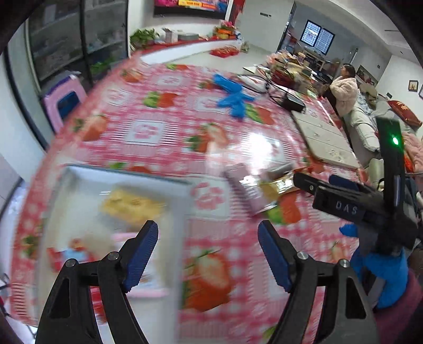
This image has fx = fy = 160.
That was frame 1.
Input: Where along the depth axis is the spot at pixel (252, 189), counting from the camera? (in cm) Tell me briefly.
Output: Somewhere near 24.8cm.
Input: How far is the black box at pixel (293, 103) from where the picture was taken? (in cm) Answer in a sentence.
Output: I'd estimate 41.0cm.
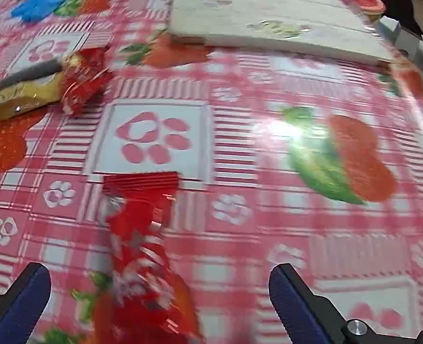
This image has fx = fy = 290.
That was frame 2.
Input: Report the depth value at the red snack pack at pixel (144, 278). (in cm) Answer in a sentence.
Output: I'd estimate 11.0cm.
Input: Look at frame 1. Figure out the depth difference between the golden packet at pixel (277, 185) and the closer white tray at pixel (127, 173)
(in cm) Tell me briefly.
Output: 5.2cm.
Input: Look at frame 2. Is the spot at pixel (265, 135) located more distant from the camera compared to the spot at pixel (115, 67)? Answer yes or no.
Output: No
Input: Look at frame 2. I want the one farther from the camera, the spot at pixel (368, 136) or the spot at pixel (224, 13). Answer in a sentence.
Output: The farther one is the spot at pixel (224, 13).
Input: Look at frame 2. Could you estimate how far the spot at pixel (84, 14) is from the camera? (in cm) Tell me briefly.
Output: Approximately 29.8cm.
